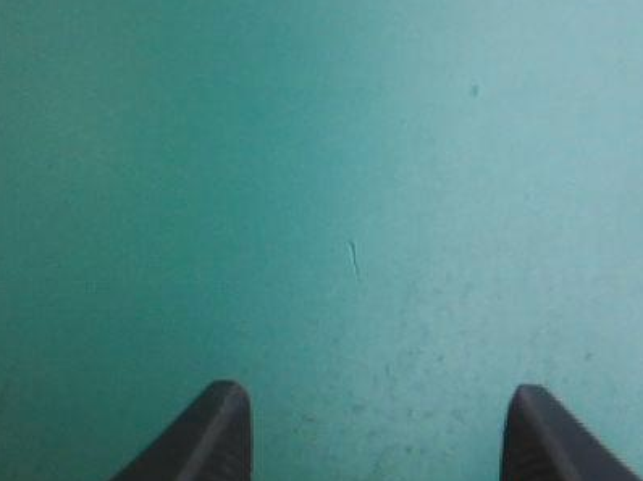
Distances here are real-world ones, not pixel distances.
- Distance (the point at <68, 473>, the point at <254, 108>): 181 millimetres
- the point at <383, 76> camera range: 366 millimetres
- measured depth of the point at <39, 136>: 407 millimetres
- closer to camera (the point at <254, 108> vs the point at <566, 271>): the point at <566, 271>
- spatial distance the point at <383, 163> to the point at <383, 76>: 43 millimetres
